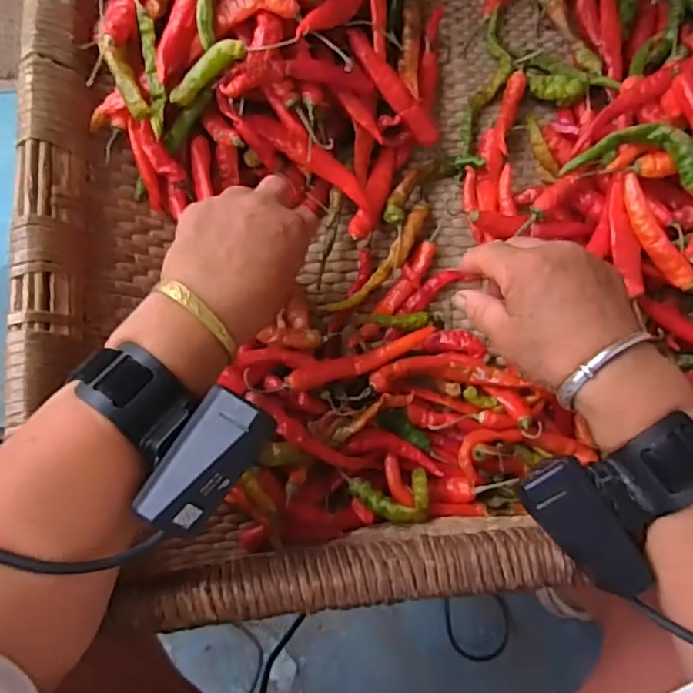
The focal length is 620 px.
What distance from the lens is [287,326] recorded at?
439mm

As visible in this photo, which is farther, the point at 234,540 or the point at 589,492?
the point at 234,540

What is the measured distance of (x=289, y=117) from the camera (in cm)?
41.4

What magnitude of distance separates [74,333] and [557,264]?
0.277 meters

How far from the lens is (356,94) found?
1.420 feet

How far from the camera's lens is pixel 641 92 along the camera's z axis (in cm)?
42.4

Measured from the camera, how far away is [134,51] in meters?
0.409

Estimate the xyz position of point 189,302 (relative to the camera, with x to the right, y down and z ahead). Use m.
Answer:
(-0.079, -0.022, 0.311)

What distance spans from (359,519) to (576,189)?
278 mm

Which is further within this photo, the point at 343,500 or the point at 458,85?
the point at 458,85

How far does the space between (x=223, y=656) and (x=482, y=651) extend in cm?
29.4

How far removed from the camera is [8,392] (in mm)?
338

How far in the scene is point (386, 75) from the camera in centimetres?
43.3

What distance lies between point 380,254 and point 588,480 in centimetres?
23.4

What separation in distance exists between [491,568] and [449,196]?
0.281 m

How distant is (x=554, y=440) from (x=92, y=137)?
0.375 m

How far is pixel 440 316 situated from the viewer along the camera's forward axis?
453 millimetres

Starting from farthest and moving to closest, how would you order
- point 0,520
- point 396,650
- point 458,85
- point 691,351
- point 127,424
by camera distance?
point 396,650 → point 458,85 → point 691,351 → point 127,424 → point 0,520

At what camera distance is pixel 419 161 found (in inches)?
18.96

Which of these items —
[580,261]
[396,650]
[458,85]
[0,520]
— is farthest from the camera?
[396,650]

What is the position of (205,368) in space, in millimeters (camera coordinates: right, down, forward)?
(-71, 11, 309)

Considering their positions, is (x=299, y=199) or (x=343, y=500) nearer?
(x=343, y=500)

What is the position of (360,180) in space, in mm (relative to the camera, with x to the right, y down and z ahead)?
(10, -122, 452)
